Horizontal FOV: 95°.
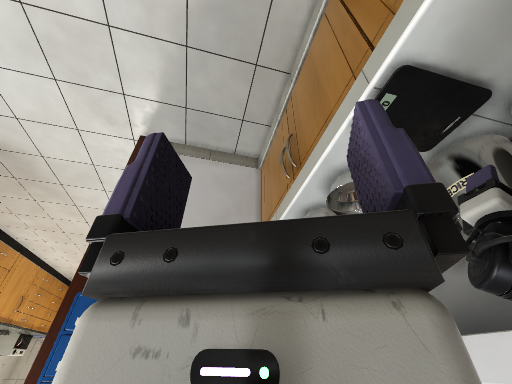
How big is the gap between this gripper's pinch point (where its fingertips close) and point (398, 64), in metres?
0.454

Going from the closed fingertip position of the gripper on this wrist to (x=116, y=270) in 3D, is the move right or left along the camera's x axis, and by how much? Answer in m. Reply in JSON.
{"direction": "left", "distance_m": 0.044}

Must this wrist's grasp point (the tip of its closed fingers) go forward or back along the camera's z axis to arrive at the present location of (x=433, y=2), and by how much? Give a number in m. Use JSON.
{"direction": "forward", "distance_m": 0.230}

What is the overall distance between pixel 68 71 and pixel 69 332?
3.966 ft

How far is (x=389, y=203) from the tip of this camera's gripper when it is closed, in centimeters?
7.2

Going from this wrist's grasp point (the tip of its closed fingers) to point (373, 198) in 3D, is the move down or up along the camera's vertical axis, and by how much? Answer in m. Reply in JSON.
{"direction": "down", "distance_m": 0.028}

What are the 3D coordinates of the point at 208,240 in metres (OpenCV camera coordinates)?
(-0.014, 0.014, 0.069)

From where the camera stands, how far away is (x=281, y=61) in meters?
1.139

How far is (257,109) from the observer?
53.29 inches

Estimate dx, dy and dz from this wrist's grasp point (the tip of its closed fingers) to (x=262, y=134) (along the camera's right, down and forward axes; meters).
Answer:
(0.040, -0.344, 1.370)

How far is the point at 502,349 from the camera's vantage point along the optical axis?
1.104ft

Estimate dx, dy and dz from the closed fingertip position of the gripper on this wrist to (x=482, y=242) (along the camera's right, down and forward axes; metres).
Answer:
(0.278, 0.088, 0.160)

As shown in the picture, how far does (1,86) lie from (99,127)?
0.471 m

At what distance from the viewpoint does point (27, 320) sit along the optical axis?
3158 millimetres

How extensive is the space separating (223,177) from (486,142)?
3.967 feet

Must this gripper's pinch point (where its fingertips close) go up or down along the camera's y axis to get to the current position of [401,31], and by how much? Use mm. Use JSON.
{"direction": "up", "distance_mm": 253}

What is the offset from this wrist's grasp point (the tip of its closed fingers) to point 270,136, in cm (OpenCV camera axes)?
(8.6, -31.1, 128.7)

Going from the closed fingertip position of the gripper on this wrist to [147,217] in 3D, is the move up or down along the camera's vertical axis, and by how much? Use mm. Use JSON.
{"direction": "down", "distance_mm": 36}

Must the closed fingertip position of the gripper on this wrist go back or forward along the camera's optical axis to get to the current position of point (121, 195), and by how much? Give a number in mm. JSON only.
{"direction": "back", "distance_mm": 32}

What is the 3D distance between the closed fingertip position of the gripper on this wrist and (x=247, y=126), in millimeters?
1377
